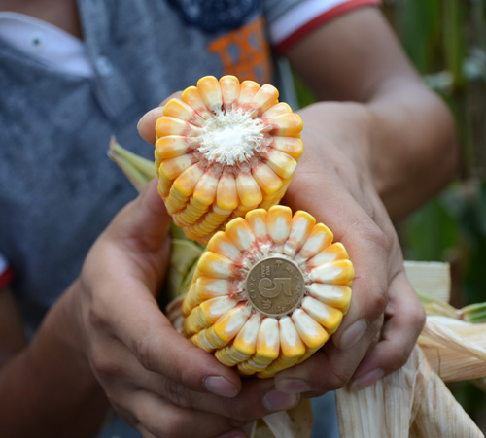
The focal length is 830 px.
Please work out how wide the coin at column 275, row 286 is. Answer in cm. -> 2.0
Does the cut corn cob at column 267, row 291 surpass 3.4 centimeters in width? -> yes
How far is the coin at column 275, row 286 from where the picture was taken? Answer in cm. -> 28.2
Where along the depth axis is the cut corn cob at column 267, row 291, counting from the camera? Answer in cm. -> 28.2
